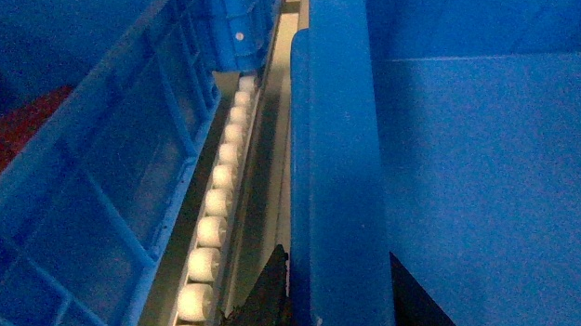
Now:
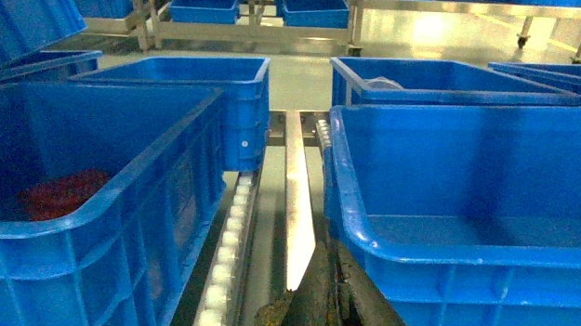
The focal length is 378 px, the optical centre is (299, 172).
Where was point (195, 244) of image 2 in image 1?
[176, 193]
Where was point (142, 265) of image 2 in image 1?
[64, 298]
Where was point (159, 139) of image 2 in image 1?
[61, 107]
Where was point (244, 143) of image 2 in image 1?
[239, 35]
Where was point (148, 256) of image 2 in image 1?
[78, 275]
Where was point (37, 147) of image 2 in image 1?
out of view
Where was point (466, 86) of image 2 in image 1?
out of view
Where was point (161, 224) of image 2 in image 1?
[97, 219]
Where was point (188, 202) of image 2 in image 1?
[152, 154]
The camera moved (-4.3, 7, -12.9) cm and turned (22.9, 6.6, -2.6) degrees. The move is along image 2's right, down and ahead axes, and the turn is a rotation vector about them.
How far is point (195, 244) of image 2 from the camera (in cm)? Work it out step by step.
Match in image 1: (176, 193)
Lens distortion: small
Without the rotation = (176, 193) rotated by (-22.9, -6.6, 2.6) degrees = (103, 354)
Disparity in y = 354 - 244 = 110 px
Pixels from centre = 354 - 172 = 182 px
Depth = (focal length * move down - pixels from centre * move ahead) / disparity = (378 * 7 - 182 * (-12.9)) / 110 = (2646 - (-2347.8)) / 110 = 4993.8 / 110 = 45.4 cm
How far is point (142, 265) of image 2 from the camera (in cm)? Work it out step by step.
Match in image 1: (64, 298)
Lens distortion: small
Without the rotation = (64, 298) rotated by (-22.9, -6.6, 2.6) degrees = (-92, 513)
Disparity in y = 513 - 265 = 248 px
Pixels from centre = 513 - 172 = 341 px
Depth = (focal length * move down - pixels from centre * move ahead) / disparity = (378 * 7 - 341 * (-12.9)) / 248 = (2646 - (-4398.9)) / 248 = 7044.9 / 248 = 28.4 cm
